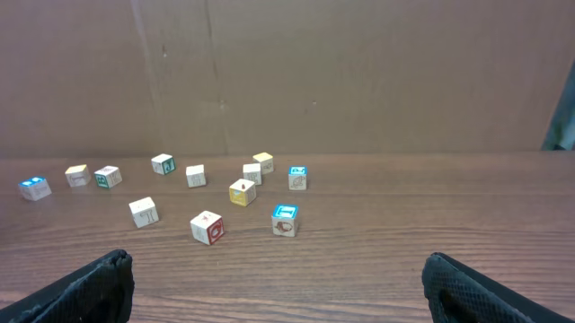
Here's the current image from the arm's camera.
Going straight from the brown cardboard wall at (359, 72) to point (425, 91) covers 13.5 cm.
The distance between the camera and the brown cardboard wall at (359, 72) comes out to 56.2 cm.
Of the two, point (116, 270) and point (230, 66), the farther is point (230, 66).
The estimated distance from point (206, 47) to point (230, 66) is 5.8 cm.
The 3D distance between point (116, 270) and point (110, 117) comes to 67.2 cm.
